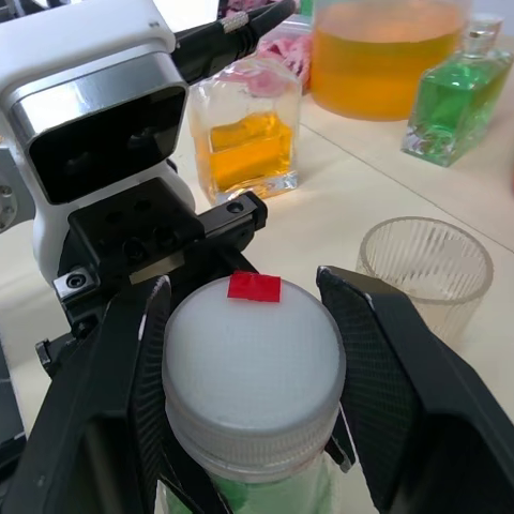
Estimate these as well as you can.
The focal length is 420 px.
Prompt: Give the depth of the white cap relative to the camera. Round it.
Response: ~3 inches

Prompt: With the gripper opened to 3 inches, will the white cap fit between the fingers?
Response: yes

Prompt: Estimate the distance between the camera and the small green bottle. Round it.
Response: ~16 inches

